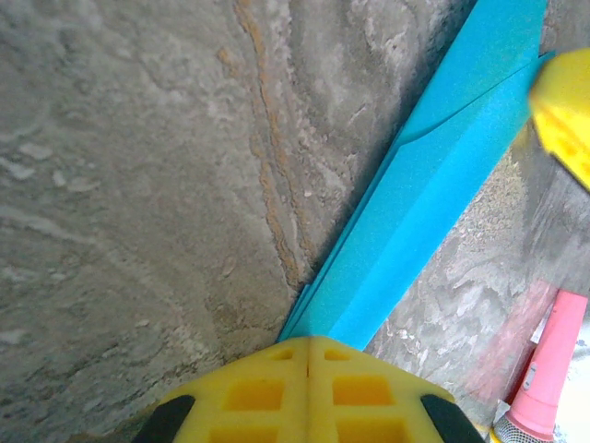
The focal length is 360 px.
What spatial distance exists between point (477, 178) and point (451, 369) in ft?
0.38

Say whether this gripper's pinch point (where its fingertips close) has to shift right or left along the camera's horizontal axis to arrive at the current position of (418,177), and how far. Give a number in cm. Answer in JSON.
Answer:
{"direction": "right", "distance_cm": 3.0}

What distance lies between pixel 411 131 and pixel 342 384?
60 mm

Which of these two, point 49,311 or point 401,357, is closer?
point 49,311

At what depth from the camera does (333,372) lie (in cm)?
7.1

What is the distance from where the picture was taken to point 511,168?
0.15 m

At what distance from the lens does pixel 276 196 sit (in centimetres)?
7.0

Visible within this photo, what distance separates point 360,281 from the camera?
95 millimetres

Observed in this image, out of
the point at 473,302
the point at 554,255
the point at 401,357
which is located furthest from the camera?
the point at 554,255

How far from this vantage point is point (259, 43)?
0.188 ft

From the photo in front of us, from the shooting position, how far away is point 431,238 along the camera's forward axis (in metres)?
0.12

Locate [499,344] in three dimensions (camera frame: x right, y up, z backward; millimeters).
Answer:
(137, -84, -246)

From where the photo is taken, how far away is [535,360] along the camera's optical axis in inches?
13.15

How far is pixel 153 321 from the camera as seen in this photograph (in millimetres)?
62

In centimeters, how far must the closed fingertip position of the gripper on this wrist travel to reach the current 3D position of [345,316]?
1.5

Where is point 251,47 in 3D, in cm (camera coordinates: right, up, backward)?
(-0.8, 2.7, -5.7)

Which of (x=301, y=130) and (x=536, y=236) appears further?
(x=536, y=236)

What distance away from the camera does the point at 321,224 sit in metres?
0.08

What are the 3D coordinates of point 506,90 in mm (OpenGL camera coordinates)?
(66, 42, -114)

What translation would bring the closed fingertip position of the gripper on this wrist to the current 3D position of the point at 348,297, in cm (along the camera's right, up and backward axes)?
(1.2, 1.5, -0.2)

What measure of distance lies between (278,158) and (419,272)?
0.244ft

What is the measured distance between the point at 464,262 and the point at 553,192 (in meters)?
0.10

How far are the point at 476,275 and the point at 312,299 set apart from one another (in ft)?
0.36

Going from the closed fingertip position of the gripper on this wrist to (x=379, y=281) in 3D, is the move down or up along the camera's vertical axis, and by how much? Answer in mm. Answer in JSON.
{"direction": "up", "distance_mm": 18}

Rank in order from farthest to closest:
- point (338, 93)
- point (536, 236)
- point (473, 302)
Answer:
point (536, 236)
point (473, 302)
point (338, 93)

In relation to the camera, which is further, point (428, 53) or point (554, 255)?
point (554, 255)
